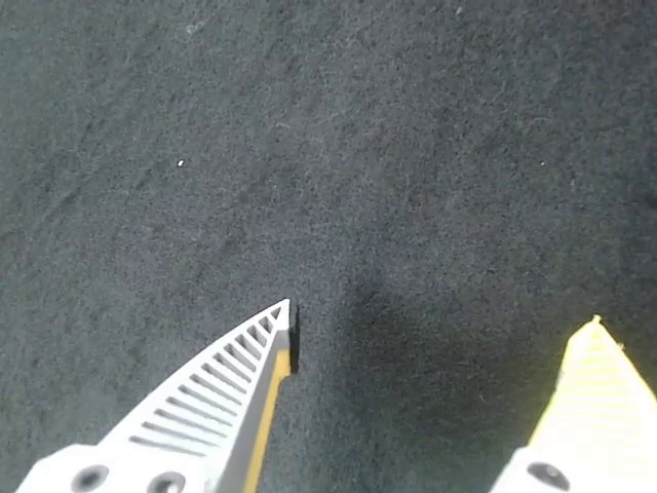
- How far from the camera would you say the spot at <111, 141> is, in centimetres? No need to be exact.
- 17 cm
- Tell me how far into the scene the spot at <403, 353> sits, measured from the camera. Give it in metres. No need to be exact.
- 0.14 m
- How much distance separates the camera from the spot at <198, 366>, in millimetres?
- 102 mm
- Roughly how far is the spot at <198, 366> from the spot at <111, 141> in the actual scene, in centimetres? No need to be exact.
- 11 cm
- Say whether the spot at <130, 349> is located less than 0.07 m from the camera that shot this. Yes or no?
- no
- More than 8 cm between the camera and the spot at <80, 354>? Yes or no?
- yes
